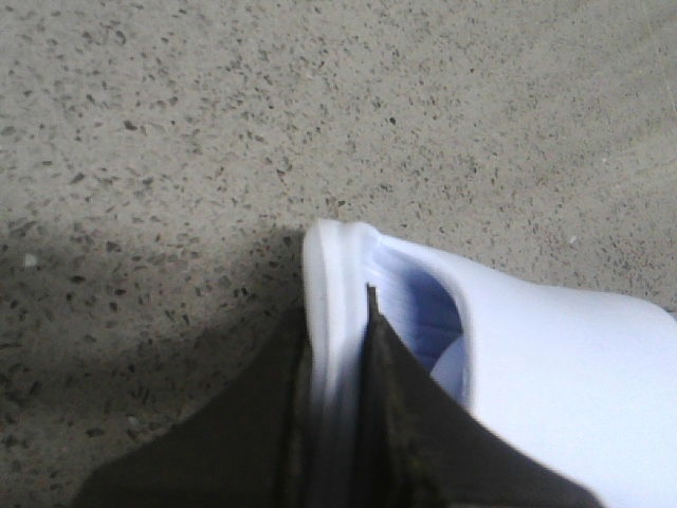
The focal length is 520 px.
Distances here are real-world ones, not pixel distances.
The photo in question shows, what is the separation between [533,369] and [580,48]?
23.5 centimetres

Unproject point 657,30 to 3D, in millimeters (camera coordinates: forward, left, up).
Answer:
(406, -247, 155)

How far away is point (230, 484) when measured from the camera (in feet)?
0.18

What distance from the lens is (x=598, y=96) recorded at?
0.31m

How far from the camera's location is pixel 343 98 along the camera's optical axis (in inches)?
7.46

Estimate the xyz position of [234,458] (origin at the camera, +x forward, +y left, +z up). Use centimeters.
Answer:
(6.2, 1.3, -2.7)

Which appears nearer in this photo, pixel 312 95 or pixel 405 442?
pixel 405 442

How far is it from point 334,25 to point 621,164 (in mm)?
193

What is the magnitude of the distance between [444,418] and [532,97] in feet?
0.74

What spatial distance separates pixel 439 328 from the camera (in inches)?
6.60

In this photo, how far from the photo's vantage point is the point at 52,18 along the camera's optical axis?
13.8 cm

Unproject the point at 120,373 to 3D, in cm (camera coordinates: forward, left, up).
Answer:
(12.0, 5.0, -3.3)

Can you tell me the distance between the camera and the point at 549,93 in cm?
27.6

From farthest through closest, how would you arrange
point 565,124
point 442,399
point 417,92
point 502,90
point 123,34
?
point 565,124
point 502,90
point 417,92
point 123,34
point 442,399

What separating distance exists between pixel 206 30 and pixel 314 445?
12.7 cm

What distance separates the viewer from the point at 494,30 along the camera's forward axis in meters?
0.27

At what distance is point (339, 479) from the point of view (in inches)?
4.24

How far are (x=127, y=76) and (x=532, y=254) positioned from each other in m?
0.17

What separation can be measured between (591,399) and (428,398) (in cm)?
11.2

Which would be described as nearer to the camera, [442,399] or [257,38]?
[442,399]

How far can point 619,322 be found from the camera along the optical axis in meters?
0.21

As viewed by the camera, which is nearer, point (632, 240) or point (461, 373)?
point (461, 373)

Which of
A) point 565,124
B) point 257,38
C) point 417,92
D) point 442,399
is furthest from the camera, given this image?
point 565,124
